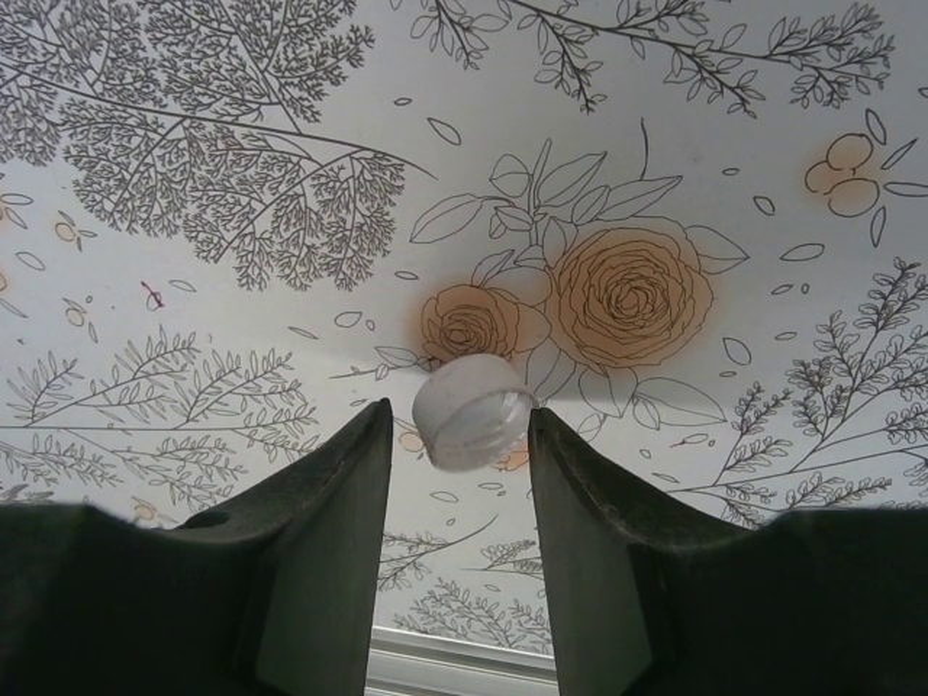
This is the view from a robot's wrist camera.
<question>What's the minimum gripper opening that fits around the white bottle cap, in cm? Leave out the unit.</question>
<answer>3.0</answer>
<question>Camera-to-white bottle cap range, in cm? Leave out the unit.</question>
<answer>14.2</answer>
